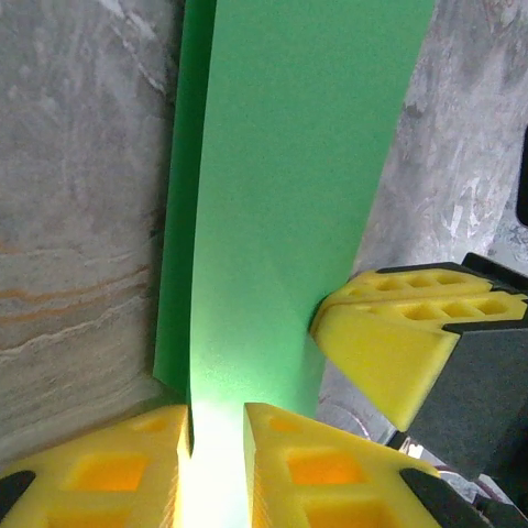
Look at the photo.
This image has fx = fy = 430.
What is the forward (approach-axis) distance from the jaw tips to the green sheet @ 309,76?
37 mm
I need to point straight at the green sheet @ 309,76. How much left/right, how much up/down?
right by 21 mm, up by 68 mm
